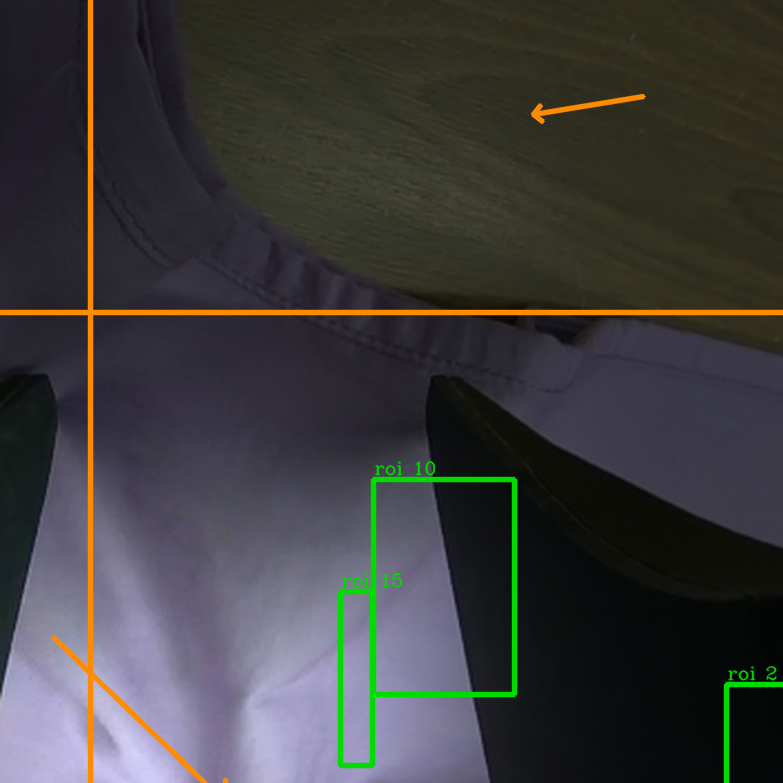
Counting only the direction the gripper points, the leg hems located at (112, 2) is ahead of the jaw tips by 5.0 centimetres.
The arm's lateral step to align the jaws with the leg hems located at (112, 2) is 2.1 centimetres left.
